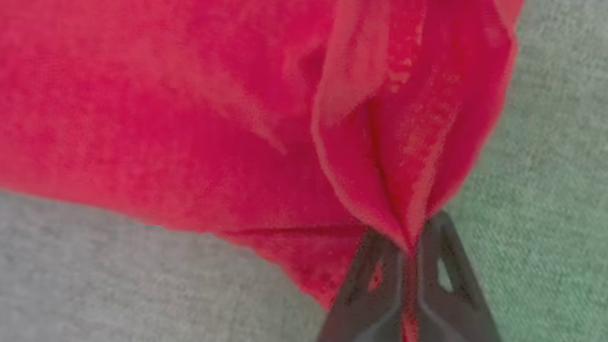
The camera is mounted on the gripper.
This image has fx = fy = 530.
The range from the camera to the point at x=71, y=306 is 12 cm.
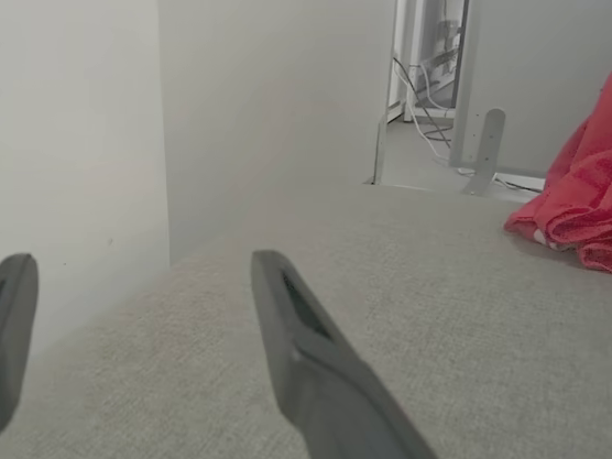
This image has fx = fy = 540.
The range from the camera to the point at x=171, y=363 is 28 cm.
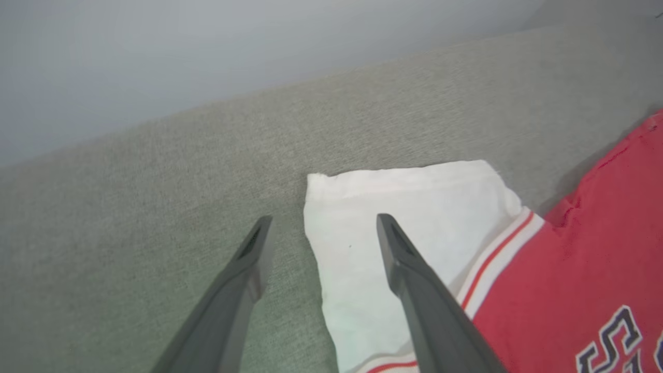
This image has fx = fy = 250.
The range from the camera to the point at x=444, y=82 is 27 cm.
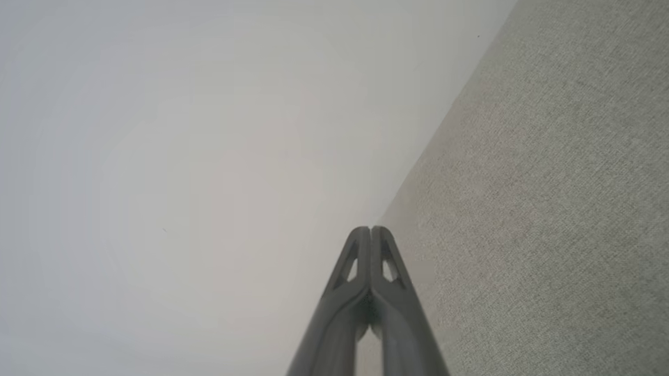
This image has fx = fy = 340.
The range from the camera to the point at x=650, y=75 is 16 cm.
